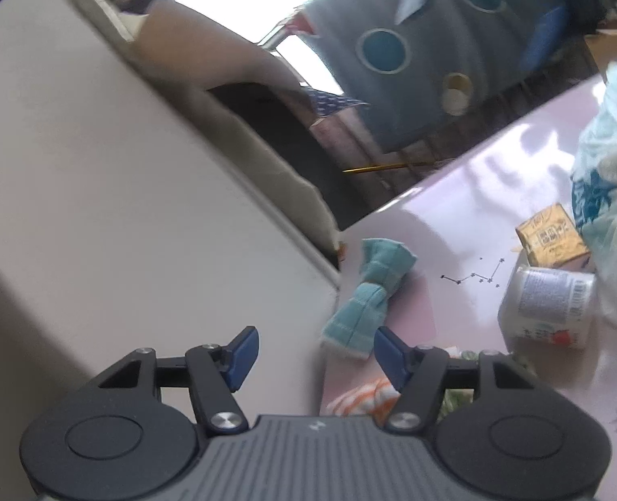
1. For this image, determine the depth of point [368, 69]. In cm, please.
Looks like 113.6 cm.
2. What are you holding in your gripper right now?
nothing, it looks empty
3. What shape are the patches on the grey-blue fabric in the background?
The patches on the grey-blue fabric are round.
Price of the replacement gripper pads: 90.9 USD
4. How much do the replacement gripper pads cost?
90.9 USD
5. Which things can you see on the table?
teal fabric bundle, orange-and-white striped fabric, green fabric, small tan box, clear package with a barcode, plastic bag
